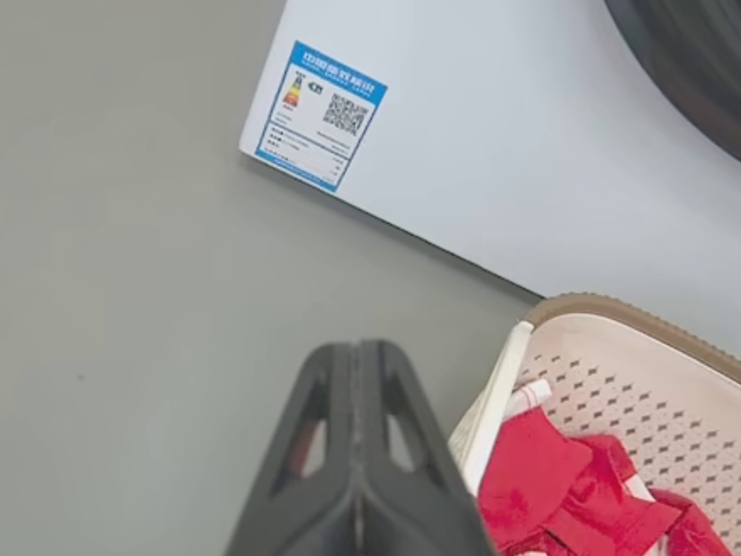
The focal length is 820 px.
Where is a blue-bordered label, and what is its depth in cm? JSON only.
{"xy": [325, 105], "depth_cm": 58.2}
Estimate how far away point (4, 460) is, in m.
0.45
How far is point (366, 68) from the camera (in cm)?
55.1
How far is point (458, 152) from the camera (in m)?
0.58
